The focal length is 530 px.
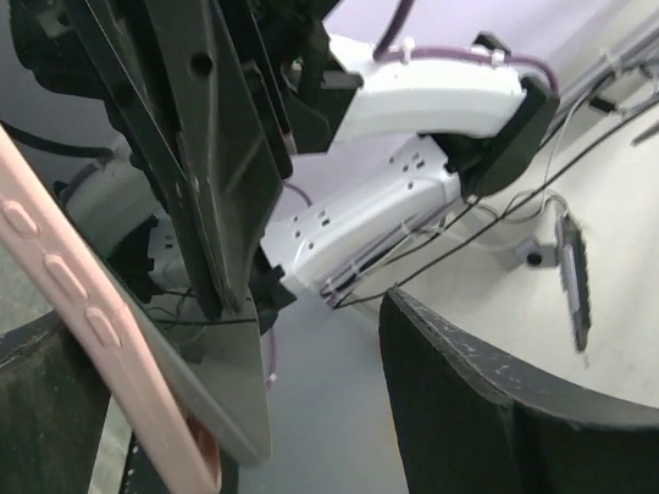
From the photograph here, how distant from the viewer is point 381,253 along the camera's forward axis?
0.863m

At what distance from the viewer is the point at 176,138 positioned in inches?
6.62

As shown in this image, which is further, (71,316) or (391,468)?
(391,468)

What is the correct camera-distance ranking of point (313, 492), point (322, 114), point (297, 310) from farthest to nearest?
1. point (297, 310)
2. point (313, 492)
3. point (322, 114)

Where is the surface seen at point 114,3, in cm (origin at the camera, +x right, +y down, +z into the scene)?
(-7.1, -8.1, 16.5)

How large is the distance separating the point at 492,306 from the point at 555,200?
0.411 metres

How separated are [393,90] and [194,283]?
25.8 centimetres

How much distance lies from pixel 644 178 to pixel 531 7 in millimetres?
514

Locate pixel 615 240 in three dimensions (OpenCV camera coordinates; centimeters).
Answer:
(59.9, -1.4, 117.2)

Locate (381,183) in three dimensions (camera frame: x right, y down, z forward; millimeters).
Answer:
(48, -61, 513)

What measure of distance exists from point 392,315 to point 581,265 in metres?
0.593

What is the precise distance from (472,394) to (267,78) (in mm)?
163

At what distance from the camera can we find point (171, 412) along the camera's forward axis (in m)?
0.114

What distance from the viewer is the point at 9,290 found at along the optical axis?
1.469 feet

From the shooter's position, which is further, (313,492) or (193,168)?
(313,492)

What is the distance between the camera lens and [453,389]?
0.094 meters

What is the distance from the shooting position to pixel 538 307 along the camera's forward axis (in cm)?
123.1

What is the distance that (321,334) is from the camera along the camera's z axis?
2.707ft

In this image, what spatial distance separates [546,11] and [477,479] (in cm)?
81.4

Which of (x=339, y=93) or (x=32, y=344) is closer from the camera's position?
(x=32, y=344)

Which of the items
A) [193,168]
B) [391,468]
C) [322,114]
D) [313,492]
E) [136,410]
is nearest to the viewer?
[136,410]

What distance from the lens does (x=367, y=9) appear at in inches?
26.87

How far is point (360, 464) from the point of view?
0.683m
